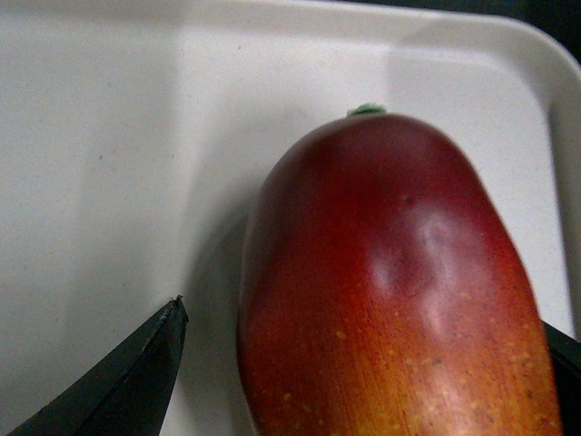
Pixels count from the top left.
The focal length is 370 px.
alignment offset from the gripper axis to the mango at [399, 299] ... right 0.3 inches, up 1.1 inches
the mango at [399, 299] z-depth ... 2.5 inches
